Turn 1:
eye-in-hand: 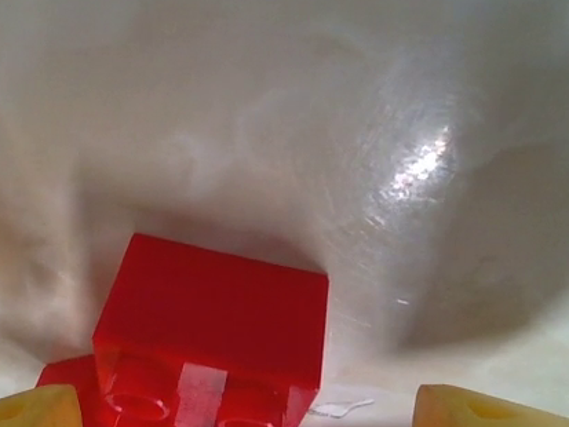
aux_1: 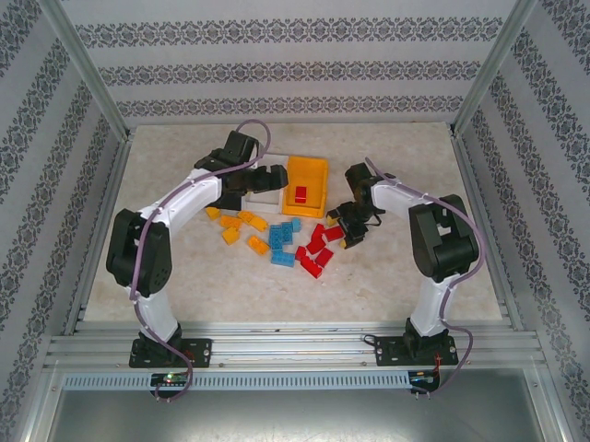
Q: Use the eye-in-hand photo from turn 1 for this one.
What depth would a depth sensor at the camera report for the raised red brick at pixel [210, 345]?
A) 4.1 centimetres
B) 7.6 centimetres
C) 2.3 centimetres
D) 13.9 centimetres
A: B
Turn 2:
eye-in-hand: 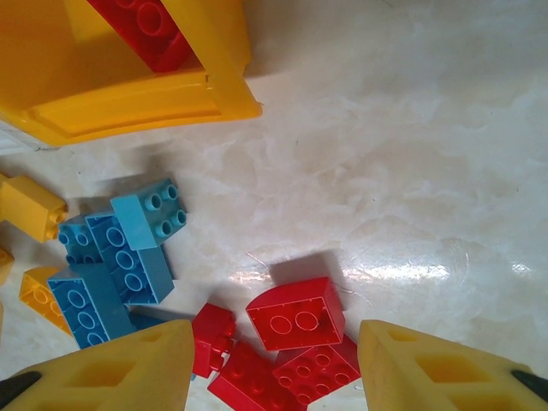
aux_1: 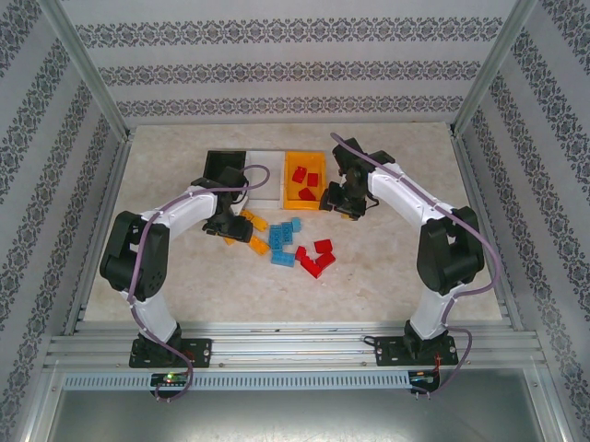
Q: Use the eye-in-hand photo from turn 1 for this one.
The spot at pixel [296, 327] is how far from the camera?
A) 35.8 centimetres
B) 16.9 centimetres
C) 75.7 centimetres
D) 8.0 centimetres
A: D
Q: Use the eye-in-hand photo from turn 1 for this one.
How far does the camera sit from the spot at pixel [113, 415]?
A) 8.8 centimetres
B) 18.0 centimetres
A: A
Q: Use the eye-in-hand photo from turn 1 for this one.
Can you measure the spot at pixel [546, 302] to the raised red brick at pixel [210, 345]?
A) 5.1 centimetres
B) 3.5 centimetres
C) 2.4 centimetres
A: A
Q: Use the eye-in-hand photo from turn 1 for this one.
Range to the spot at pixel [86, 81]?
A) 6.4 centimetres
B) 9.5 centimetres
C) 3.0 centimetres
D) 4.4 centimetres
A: A
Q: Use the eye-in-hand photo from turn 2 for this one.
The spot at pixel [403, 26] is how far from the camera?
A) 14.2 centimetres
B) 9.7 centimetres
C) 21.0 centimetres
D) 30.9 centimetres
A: A
